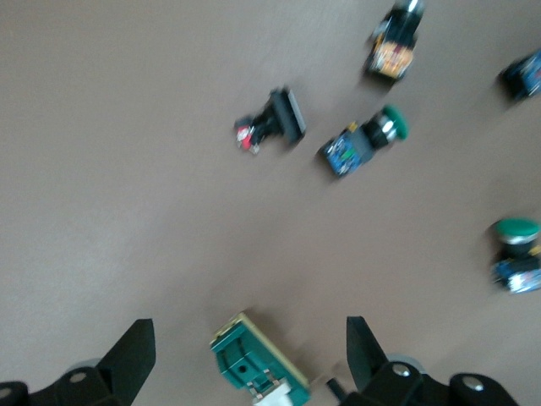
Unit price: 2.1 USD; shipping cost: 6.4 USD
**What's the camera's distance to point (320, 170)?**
0.338 m

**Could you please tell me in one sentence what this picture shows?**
It shows several small electrical-looking parts, some with green caps, scattered on a plain greyish-beige surface, with two black gripper fingers at the bottom edge.

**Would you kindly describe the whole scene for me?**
A plain greyish-beige surface has a handful of small parts spread across its upper and right-hand areas, including dark ones and two with round green caps. Near the bottom, a teal, box-shaped part with a pale edge lies close to two black gripper fingers.

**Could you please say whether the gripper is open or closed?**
The gripper is open.

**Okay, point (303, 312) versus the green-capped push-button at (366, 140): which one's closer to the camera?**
The green-capped push-button at (366, 140)

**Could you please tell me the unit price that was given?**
The unit price is 2.1 USD.

